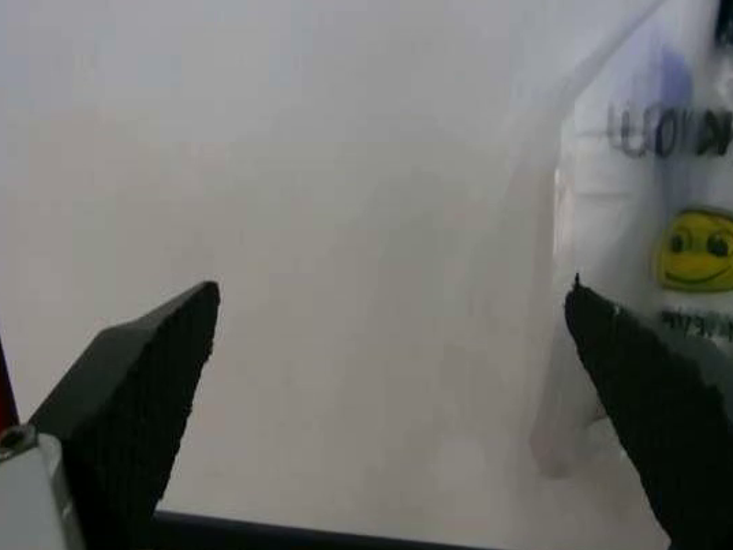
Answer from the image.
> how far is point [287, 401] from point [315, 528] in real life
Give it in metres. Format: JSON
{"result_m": 0.136}
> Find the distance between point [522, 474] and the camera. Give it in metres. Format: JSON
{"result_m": 0.506}
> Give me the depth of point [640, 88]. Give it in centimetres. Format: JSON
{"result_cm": 37.3}
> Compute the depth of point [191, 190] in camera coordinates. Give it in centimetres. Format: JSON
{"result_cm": 46.6}
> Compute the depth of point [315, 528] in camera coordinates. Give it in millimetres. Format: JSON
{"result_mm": 546}
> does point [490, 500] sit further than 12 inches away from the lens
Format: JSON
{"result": true}
